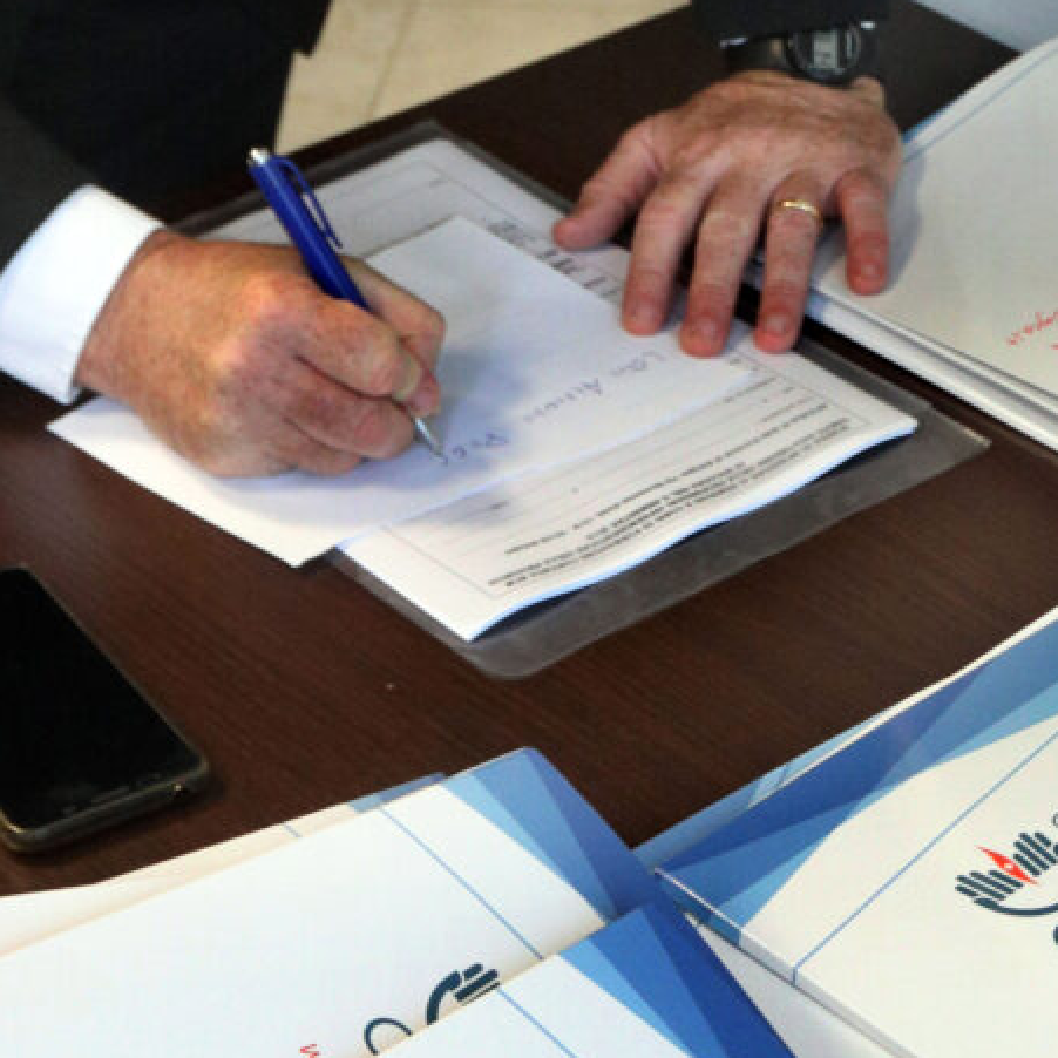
the camera and point (270, 972) less than 5 ft apart?
[A] No
[B] Yes
B
the camera and the blue ballpoint pen less than 9 ft apart?
[A] Yes
[B] No
A
the camera and the black smartphone less than 2 ft apart?
[A] No
[B] Yes
A
the camera and point (833, 266) less than 2 ft apart?
[A] No
[B] Yes
A
the camera and point (512, 273) less than 2 ft apart?
[A] Yes
[B] No
B
the camera and point (962, 822) less than 8 ft apart?
[A] No
[B] Yes
B
how far is point (962, 822) from the blue ballpoint pen at (317, 247) in real life
[A] 4 ft
[B] 7 ft
[C] 2 ft
[D] 1 ft
D
